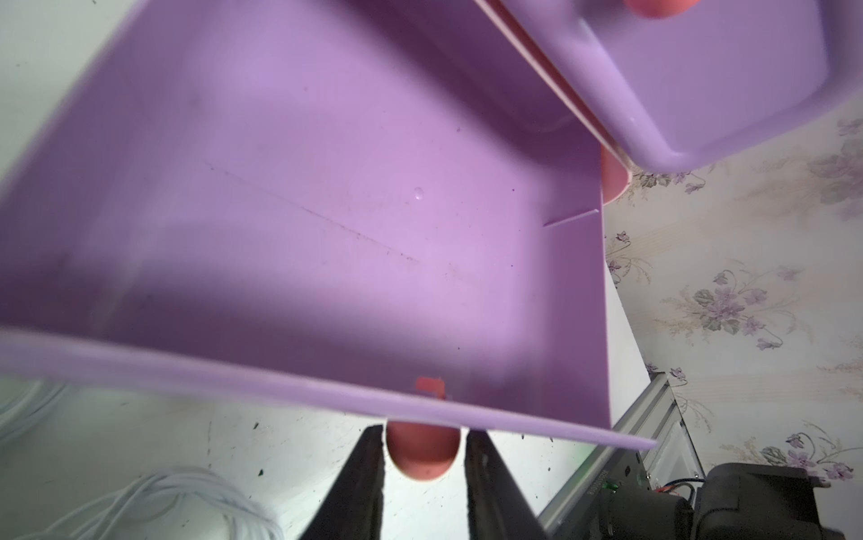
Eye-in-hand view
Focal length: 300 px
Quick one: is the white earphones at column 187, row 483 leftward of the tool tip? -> yes
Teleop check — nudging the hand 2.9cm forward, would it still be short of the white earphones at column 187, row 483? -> no
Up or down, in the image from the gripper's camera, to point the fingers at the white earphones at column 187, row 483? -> down
